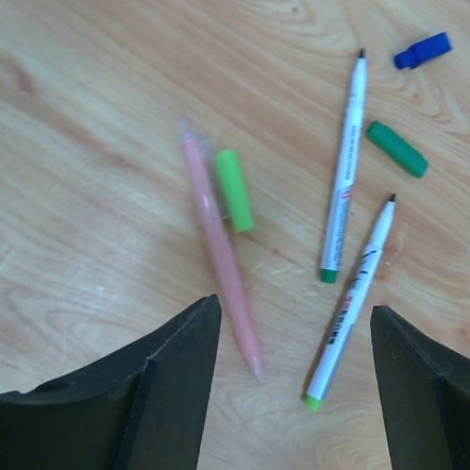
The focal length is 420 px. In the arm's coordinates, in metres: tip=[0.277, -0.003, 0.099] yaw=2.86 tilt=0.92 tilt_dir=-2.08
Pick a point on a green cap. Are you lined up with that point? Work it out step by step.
Green cap: at (231, 178)
Going straight down, the gripper lands at: (252, 293)
Gap right in the image ≈ -0.014 m
Gap up in the image ≈ 0.060 m
Image right, in the arm's axes = (cos(yaw), sin(yaw)) = (cos(2.86), sin(2.86)) = (-0.961, 0.278)
Image up, in the arm's axes = (-sin(yaw), cos(yaw)) = (-0.278, -0.961)
Move = gap right × image right + gap up × image up = -0.014 × (-0.961, 0.278) + 0.060 × (-0.278, -0.961) = (-0.003, -0.062) m
Target = tip + move = (0.277, -0.003) + (-0.003, -0.062) = (0.274, -0.065) m
Length of the move = √((-0.003)² + (-0.062)²) = 0.062 m
Lined up (within 0.02 m)? 0.062 ≥ 0.02, so no
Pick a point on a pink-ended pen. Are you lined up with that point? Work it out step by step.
Pink-ended pen: at (210, 215)
Going straight down, the gripper lands at: (252, 293)
Gap right in the image ≈ -0.025 m
Gap up in the image ≈ 0.042 m
Image right, in the arm's axes = (cos(yaw), sin(yaw)) = (cos(2.86), sin(2.86)) = (-0.961, 0.278)
Image up, in the arm's axes = (-sin(yaw), cos(yaw)) = (-0.278, -0.961)
Move = gap right × image right + gap up × image up = -0.025 × (-0.961, 0.278) + 0.042 × (-0.278, -0.961) = (0.012, -0.047) m
Target = tip + move = (0.277, -0.003) + (0.012, -0.047) = (0.289, -0.050) m
Length of the move = √(0.012² + (-0.047)²) = 0.049 m
Lined up (within 0.02 m)? 0.049 ≥ 0.02, so no
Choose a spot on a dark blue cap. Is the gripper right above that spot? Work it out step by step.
Dark blue cap: at (434, 47)
Going straight down, the gripper lands at: (252, 293)
Gap right in the image ≈ 0.101 m
Gap up in the image ≈ 0.145 m
Image right, in the arm's axes = (cos(yaw), sin(yaw)) = (cos(2.86), sin(2.86)) = (-0.961, 0.278)
Image up, in the arm's axes = (-sin(yaw), cos(yaw)) = (-0.278, -0.961)
Move = gap right × image right + gap up × image up = 0.101 × (-0.961, 0.278) + 0.145 × (-0.278, -0.961) = (-0.137, -0.111) m
Target = tip + move = (0.277, -0.003) + (-0.137, -0.111) = (0.140, -0.114) m
Length of the move = √((-0.137)² + (-0.111)²) = 0.176 m
Lined up (within 0.02 m)? 0.176 ≥ 0.02, so no
